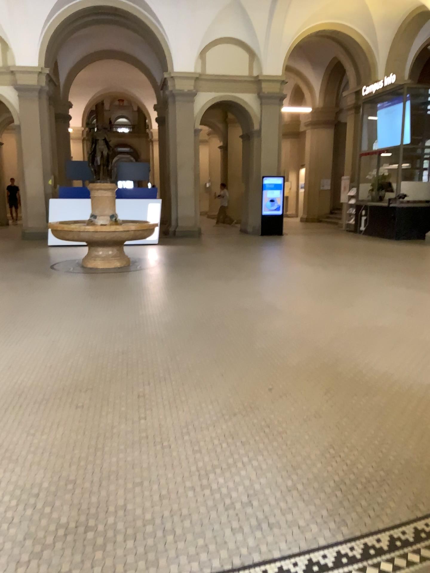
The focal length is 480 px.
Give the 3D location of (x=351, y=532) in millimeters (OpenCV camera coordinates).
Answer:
(553, 1010, 1947)

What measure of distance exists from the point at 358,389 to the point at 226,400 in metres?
0.94

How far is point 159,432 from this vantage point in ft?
9.07

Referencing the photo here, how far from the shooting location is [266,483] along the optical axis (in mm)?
2283

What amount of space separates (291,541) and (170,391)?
1.57 metres

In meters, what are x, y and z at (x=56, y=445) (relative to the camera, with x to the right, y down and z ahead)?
(-0.87, 0.88, 2.61)

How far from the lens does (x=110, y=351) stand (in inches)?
162

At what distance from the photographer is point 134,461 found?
247 cm

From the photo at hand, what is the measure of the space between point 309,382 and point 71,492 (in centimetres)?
185

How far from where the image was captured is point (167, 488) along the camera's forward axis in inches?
88.6

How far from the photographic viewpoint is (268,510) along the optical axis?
209cm

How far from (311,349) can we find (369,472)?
1857mm

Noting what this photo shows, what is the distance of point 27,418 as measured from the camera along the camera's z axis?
2.90 metres

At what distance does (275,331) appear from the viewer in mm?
4676

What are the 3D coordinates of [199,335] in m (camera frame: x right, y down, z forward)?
(-0.16, 0.49, 4.55)

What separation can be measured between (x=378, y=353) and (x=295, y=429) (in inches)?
63.1

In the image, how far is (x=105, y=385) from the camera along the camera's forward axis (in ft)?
11.2
